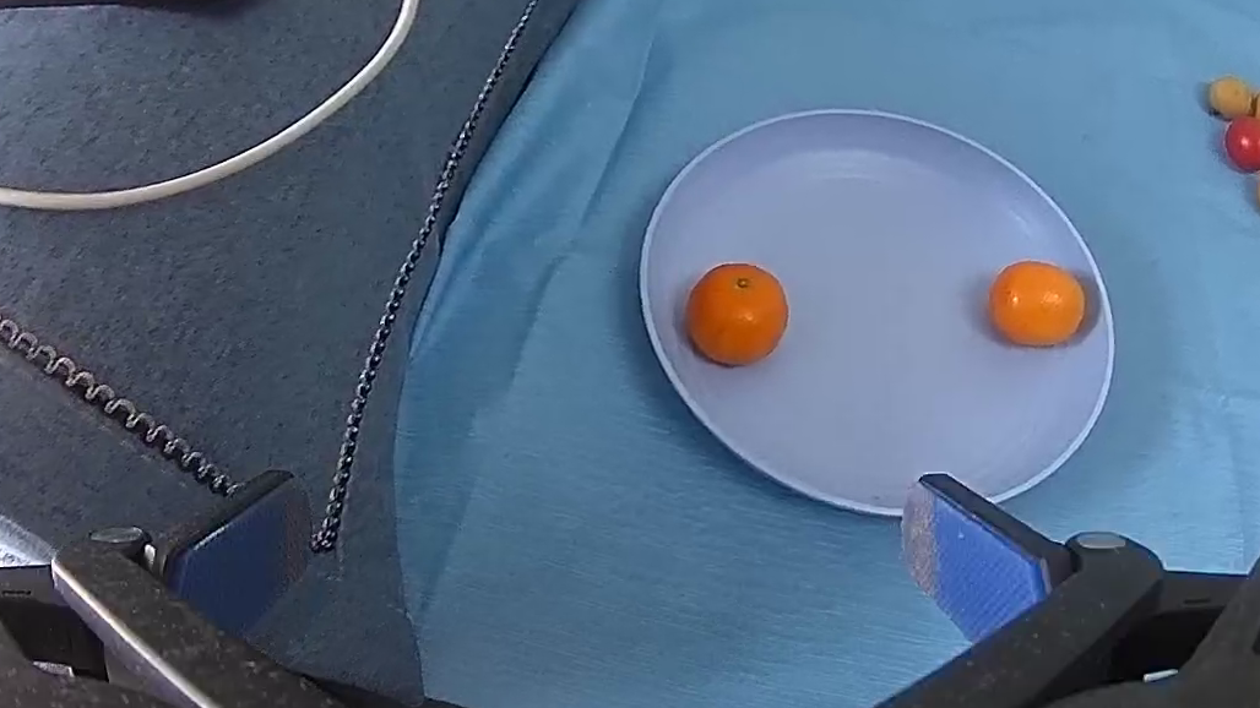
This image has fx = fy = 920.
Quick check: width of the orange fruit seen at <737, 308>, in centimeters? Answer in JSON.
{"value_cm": 3.8}
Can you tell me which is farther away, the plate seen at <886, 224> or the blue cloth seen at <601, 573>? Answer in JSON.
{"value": "plate"}
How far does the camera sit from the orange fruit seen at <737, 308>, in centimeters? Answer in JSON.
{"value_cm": 33.0}
